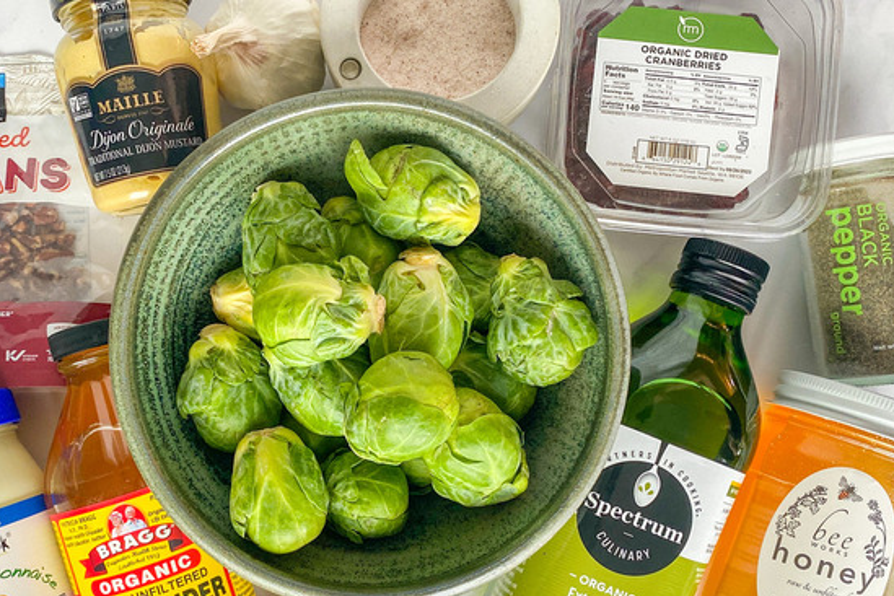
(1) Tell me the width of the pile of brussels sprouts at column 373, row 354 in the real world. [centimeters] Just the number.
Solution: 14.7
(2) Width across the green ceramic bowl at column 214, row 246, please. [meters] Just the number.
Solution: 0.189
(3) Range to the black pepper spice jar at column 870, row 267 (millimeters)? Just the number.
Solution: 503
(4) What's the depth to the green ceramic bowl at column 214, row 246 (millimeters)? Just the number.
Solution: 432
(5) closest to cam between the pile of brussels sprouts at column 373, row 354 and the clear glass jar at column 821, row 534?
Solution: pile of brussels sprouts
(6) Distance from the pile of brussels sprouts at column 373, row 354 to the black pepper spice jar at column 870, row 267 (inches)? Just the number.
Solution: 9.2
